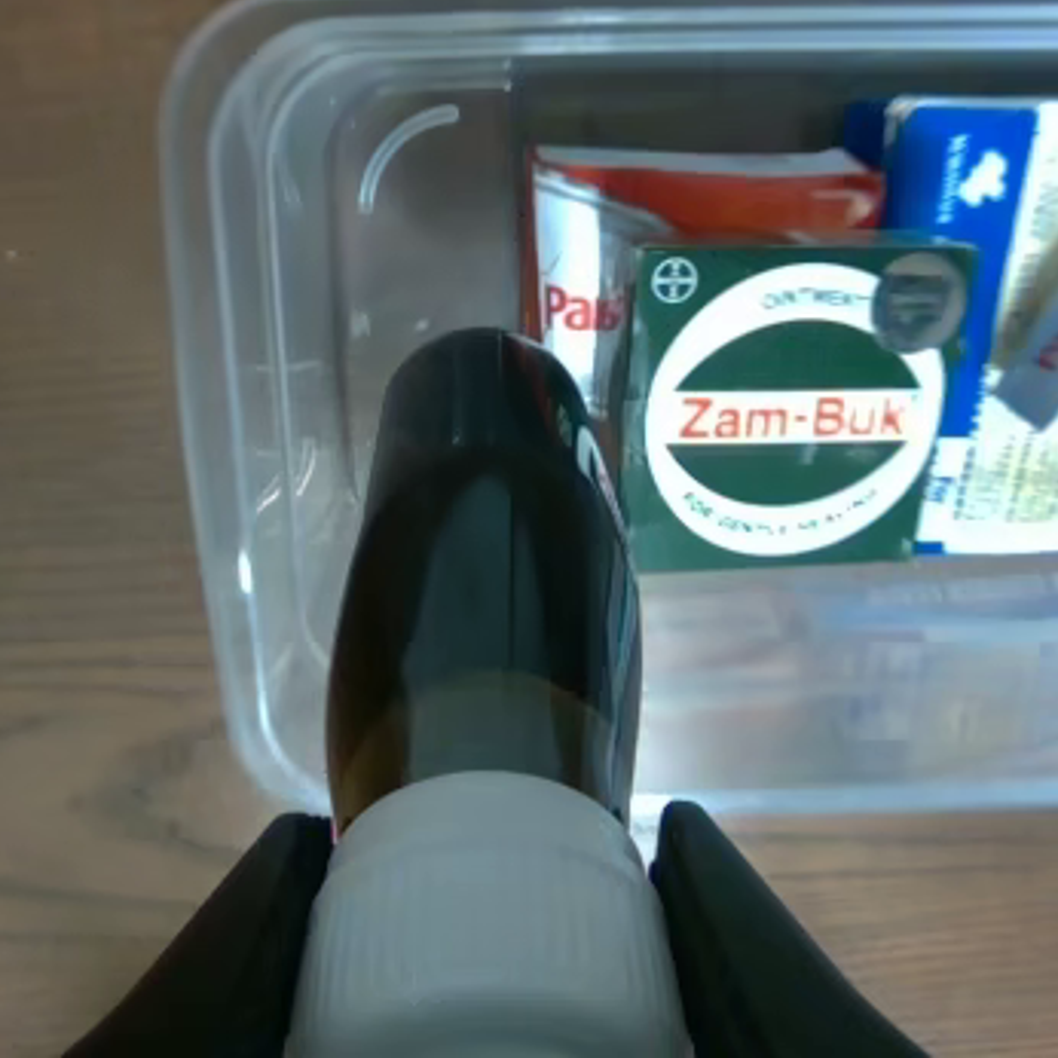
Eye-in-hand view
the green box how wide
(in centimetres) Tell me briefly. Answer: 6.0 cm or so.
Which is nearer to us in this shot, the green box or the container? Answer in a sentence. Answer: The green box is nearer the lens.
